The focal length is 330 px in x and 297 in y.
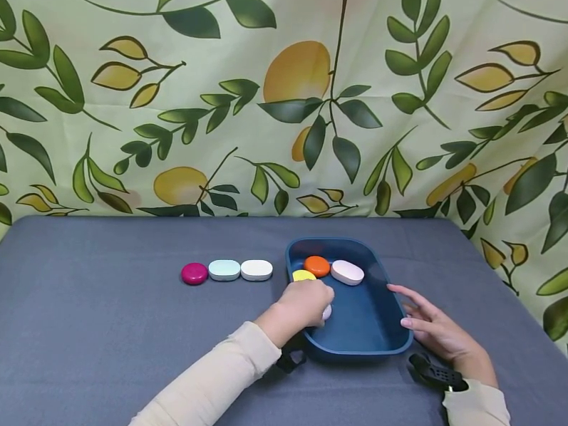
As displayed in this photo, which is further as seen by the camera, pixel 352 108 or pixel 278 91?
pixel 352 108

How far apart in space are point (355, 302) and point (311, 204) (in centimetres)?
26.0

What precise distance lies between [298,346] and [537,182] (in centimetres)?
49.5

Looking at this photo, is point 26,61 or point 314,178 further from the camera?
point 314,178

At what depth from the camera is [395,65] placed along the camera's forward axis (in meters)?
0.56

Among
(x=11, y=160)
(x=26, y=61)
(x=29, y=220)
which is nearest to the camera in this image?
(x=26, y=61)

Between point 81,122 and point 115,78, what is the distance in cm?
11.5

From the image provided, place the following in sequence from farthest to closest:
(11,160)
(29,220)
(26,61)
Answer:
1. (29,220)
2. (11,160)
3. (26,61)

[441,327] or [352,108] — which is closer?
[441,327]

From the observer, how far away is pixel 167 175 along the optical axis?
2.051ft

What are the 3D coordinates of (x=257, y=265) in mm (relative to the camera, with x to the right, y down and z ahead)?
(-51, 110, 616)

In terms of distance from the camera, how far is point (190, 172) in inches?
24.77

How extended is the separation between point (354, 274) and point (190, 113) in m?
0.43

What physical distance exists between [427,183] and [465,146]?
0.10m

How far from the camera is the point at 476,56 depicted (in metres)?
0.59

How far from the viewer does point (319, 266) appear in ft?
2.12

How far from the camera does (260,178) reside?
0.67 m

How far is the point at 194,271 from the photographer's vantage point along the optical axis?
1.942 ft

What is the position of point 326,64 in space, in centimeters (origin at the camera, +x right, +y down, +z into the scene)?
(6.1, -24.7, 51.9)

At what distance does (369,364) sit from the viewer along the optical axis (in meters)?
0.52

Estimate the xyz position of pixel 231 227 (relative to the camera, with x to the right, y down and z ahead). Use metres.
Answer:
(-0.118, 0.037, 0.726)

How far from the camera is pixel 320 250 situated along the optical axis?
0.65 metres

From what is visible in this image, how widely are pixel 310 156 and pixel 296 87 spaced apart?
16.3 cm
